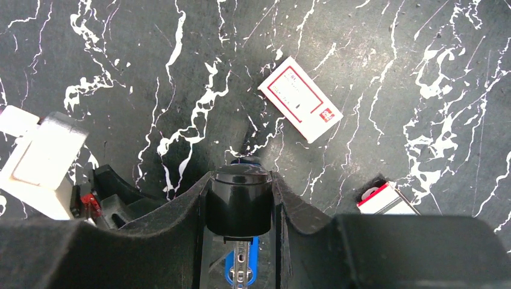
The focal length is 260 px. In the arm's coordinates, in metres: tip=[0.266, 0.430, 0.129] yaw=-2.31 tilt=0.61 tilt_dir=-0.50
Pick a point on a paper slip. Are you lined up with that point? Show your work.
Paper slip: at (290, 88)
Spot straight below the gripper: (242, 178)
Error right in the picture: about 0.023 m
Error up in the picture: about 0.044 m
Picture right, in the arm's axes = (cos(yaw), sin(yaw)) = (cos(-2.31), sin(-2.31)) = (-0.674, -0.739)
Picture up, in the arm's axes = (-sin(yaw), cos(yaw)) = (0.739, -0.674)
Move = error right * picture right + error up * picture up = 0.023 * (-0.674, -0.739) + 0.044 * (0.739, -0.674) = (0.017, -0.047) m
New position = tip + move = (0.266, 0.430) + (0.017, -0.047) = (0.283, 0.383) m
Distance to move = sqrt(0.017^2 + (-0.047)^2) = 0.050 m
Lined up (within 0.02 m)? 0.050 >= 0.02, so no
